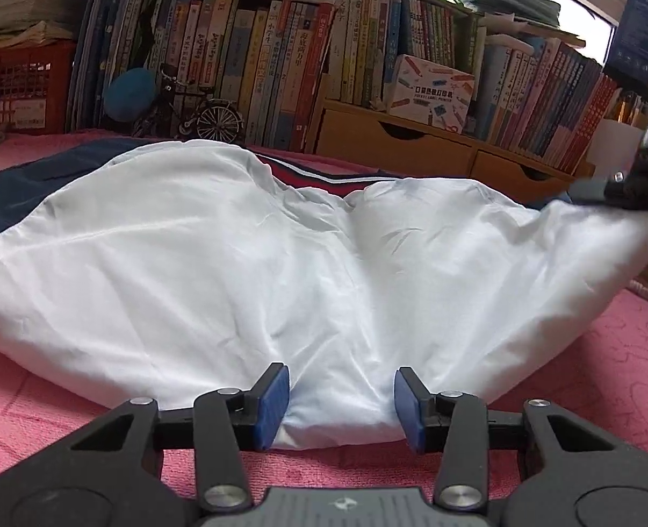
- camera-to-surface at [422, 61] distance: 0.515 m
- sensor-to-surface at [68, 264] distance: 0.154 m
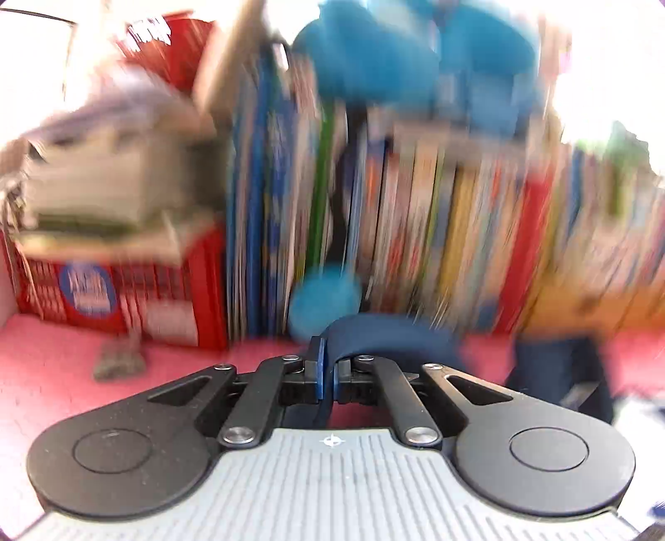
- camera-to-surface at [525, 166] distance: 0.317 m
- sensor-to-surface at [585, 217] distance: 0.385 m
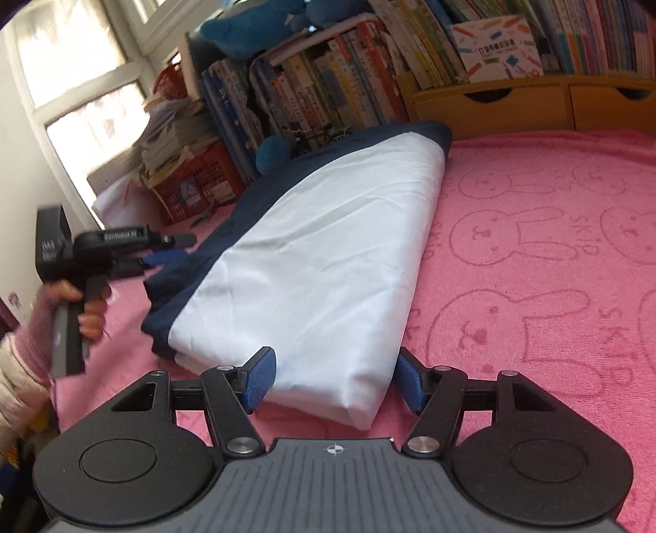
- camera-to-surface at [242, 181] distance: 0.604 m
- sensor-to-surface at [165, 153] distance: 0.553 m
